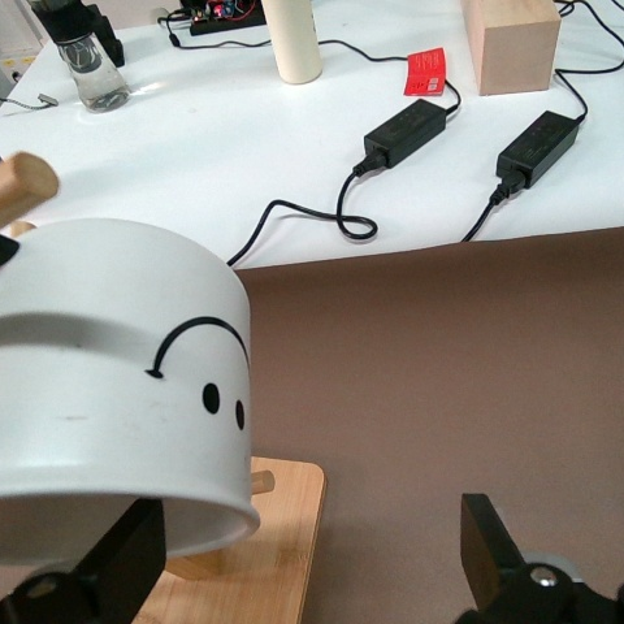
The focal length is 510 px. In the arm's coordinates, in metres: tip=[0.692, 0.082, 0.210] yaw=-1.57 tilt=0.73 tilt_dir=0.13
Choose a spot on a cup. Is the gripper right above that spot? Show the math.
Cup: at (98, 377)
Where the gripper would land: (374, 598)
Error right in the image ≈ -0.043 m
Error up in the image ≈ 0.015 m
Image right, in the arm's axes = (cos(yaw), sin(yaw)) = (cos(-1.57), sin(-1.57)) = (0.001, -1.000)
Image up, in the arm's axes = (-sin(yaw), cos(yaw)) = (1.000, 0.001)
Move = error right × image right + error up × image up = -0.043 × (0.001, -1.000) + 0.015 × (1.000, 0.001) = (0.015, 0.043) m
Goal = tip + move = (0.692, 0.082) + (0.015, 0.043) = (0.707, 0.125) m
Length of the move = √(0.015² + 0.043²) = 0.046 m
Lined up (within 0.02 m)? 0.046 ≥ 0.02, so no
